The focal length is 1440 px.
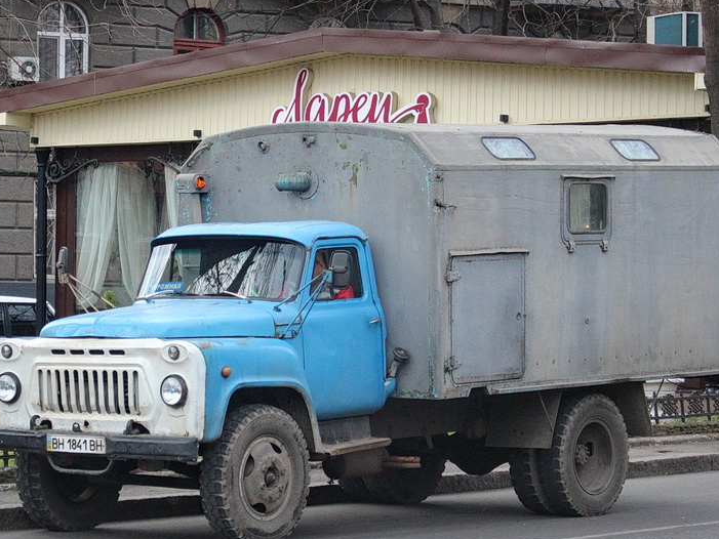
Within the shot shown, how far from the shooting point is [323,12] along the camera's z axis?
34.0 m

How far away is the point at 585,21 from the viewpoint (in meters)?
33.5

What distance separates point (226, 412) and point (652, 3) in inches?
997

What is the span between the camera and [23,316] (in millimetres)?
27156

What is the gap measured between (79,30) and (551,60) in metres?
17.6

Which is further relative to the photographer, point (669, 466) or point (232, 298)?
point (669, 466)

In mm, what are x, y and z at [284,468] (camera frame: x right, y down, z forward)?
(-522, 1392, 10050)

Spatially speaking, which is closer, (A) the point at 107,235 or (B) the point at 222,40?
(A) the point at 107,235

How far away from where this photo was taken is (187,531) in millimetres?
11153

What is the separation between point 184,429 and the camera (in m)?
9.47

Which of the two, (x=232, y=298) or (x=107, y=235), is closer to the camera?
(x=232, y=298)

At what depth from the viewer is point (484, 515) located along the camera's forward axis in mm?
12138

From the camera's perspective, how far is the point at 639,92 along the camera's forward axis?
18.4 metres

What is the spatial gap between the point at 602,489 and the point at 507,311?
2063mm

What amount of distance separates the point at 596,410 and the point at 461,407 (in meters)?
1.23

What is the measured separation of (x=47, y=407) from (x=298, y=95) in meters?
10.8

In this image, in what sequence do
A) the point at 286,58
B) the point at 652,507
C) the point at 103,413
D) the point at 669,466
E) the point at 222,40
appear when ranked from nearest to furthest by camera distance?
1. the point at 103,413
2. the point at 652,507
3. the point at 669,466
4. the point at 286,58
5. the point at 222,40

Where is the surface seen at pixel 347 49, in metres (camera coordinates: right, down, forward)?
(-0.17, -2.97, 19.52)

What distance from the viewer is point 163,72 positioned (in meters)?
21.0

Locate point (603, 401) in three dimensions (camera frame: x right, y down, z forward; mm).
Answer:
(2082, 1125, 12332)

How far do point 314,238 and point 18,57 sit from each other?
2326 cm

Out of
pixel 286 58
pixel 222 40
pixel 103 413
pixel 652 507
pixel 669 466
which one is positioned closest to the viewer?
pixel 103 413

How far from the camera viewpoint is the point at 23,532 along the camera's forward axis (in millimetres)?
11074
